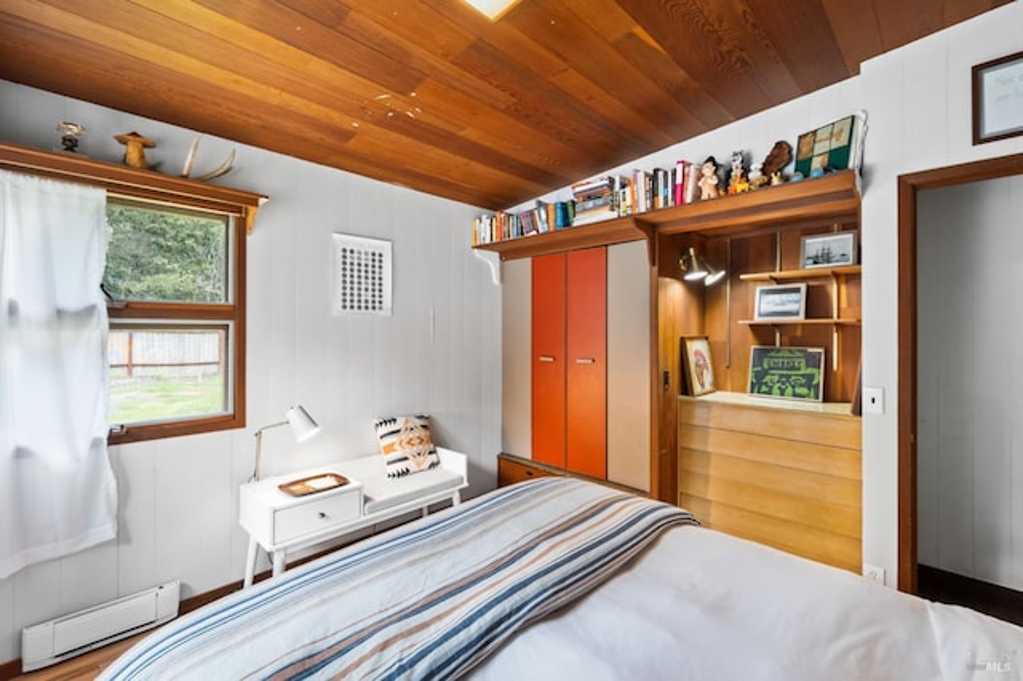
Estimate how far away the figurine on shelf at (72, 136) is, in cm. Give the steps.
Endpoints: (70, 121), (70, 152)
True size ≈ 12.0 cm
Size in pixels = 152 - 121 = 31 px
Focal length ≈ 460 px
Depth = focal length × true size / size in pixels = 460 × 12.0 / 31 = 178.1 cm
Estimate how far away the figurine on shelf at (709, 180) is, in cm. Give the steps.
Endpoints: (707, 157), (708, 199)
True size ≈ 20.8 cm
Size in pixels = √((708 - 707)² + (199 - 157)²) = 42 px
Depth = focal length × true size / size in pixels = 460 × 20.8 / 42 = 227.8 cm
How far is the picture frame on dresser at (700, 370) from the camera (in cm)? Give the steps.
Endpoints: (696, 336), (699, 396)
True size ≈ 36.0 cm
Size in pixels = √((699 - 696)² + (396 - 336)²) = 60 px
Depth = focal length × true size / size in pixels = 460 × 36.0 / 60 = 276.0 cm
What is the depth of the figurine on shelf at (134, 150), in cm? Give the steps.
Endpoints: (117, 142), (154, 142)
True size ≈ 15.4 cm
Size in pixels = 154 - 117 = 37 px
Depth = focal length × true size / size in pixels = 460 × 15.4 / 37 = 191.5 cm
